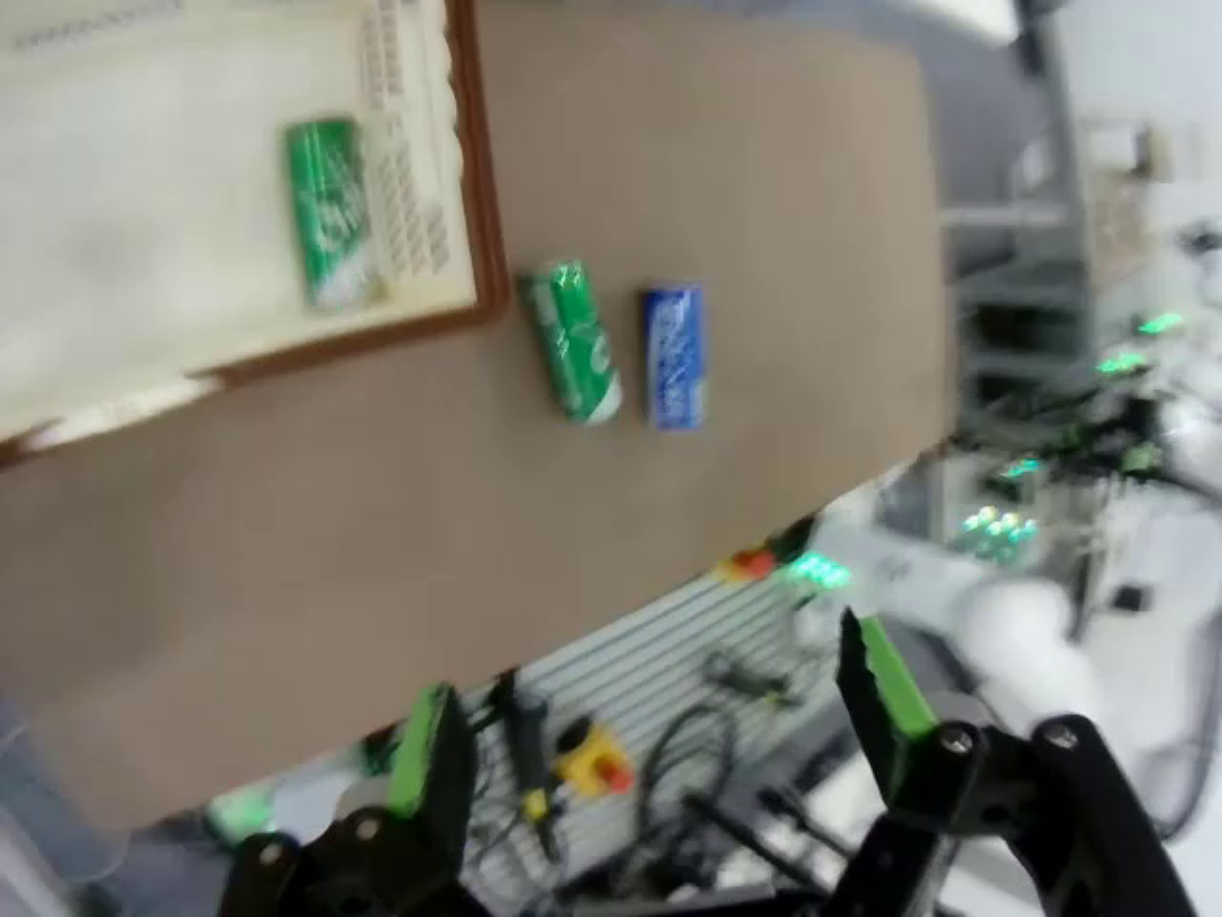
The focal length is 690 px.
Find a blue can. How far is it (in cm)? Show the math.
Pixel: (673, 306)
Endpoints: (674, 285), (674, 428)
Span in the image = 428 - 285 = 143 px
Real span ~ 12.8 cm
Depth = focal length * real span / span in the image = 690 * 12.8 / 143 = 61.8 cm
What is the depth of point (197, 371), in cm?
26.0
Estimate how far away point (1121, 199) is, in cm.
184.4
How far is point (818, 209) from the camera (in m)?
0.736
